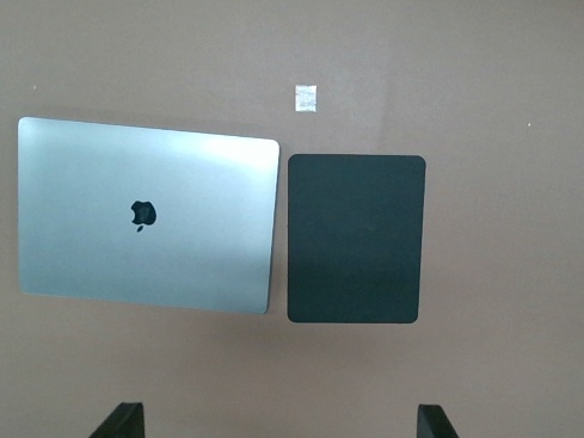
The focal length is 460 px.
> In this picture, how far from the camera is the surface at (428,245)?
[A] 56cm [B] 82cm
A
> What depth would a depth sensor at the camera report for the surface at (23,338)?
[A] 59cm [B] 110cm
A
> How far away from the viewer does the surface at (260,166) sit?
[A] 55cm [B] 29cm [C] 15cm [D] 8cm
A
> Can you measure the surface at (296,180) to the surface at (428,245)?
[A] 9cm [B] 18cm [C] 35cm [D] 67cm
B
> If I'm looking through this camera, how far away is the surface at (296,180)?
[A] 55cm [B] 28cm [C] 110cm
A
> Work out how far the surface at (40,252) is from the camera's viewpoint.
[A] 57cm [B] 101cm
A
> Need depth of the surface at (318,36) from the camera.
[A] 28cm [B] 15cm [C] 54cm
C
